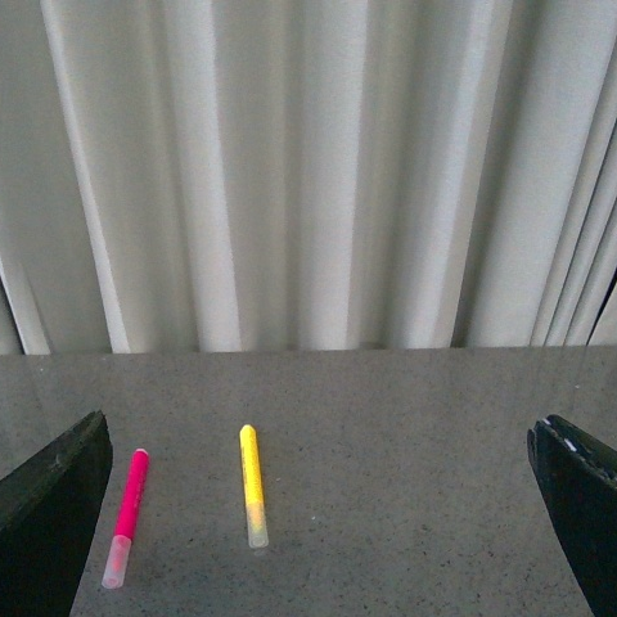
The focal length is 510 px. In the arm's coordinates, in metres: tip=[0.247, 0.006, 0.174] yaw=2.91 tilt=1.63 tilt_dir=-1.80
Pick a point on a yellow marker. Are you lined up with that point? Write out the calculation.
Yellow marker: pixel (251, 500)
Spot straight below the gripper: below the picture
Error right in the picture ≈ -0.035 m
Error up in the picture ≈ 0.239 m
Picture right, in the arm's axes = (cos(yaw), sin(yaw)) = (cos(2.91), sin(2.91)) = (-0.973, 0.230)
Picture up, in the arm's axes = (-sin(yaw), cos(yaw)) = (-0.230, -0.973)
Move = error right · picture right + error up · picture up = -0.035 · (-0.973, 0.230) + 0.239 · (-0.230, -0.973) = (-0.021, -0.241) m
Target = tip + move = (0.247, 0.006) + (-0.021, -0.241) = (0.226, -0.235) m
Distance to move = √((-0.021)² + (-0.241)²) = 0.242 m
Lined up (within 0.02 m)? 0.242 ≥ 0.02, so no
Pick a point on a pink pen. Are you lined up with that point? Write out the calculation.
Pink pen: pixel (126, 513)
Spot straight below the gripper: below the picture
Error right in the picture ≈ -0.139 m
Error up in the picture ≈ 0.224 m
Picture right, in the arm's axes = (cos(yaw), sin(yaw)) = (cos(2.91), sin(2.91)) = (-0.973, 0.230)
Picture up, in the arm's axes = (-sin(yaw), cos(yaw)) = (-0.230, -0.973)
Move = error right · picture right + error up · picture up = -0.139 · (-0.973, 0.230) + 0.224 · (-0.230, -0.973) = (0.084, -0.250) m
Target = tip + move = (0.247, 0.006) + (0.084, -0.250) = (0.331, -0.244) m
Distance to move = √(0.084² + (-0.250)²) = 0.264 m
Lined up (within 0.02 m)? 0.264 ≥ 0.02, so no
